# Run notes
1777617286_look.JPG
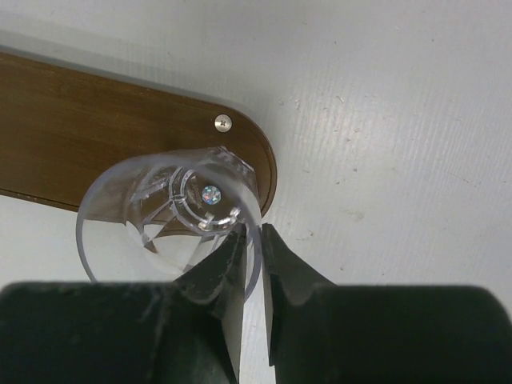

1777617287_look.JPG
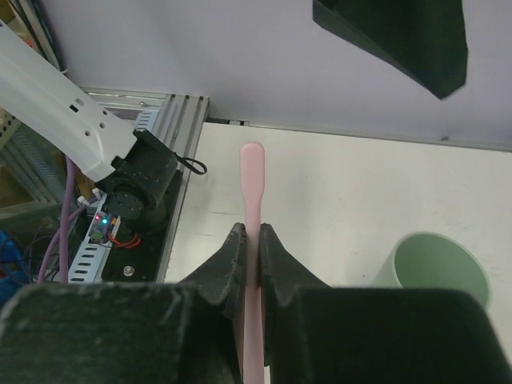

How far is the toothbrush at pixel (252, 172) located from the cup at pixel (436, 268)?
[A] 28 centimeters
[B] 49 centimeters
[A] 28 centimeters
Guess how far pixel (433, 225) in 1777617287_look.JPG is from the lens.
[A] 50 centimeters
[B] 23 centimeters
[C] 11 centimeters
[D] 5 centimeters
[A] 50 centimeters
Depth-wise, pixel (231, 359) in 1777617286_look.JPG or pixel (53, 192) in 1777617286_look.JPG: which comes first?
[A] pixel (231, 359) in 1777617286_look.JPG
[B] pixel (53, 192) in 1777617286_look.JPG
[A] pixel (231, 359) in 1777617286_look.JPG
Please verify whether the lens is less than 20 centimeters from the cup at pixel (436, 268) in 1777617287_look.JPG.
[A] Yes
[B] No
[B] No
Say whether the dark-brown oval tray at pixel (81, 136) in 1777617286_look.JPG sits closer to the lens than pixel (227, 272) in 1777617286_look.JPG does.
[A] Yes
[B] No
[B] No
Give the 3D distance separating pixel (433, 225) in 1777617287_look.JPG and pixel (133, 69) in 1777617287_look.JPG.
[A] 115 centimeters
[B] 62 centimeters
[B] 62 centimeters
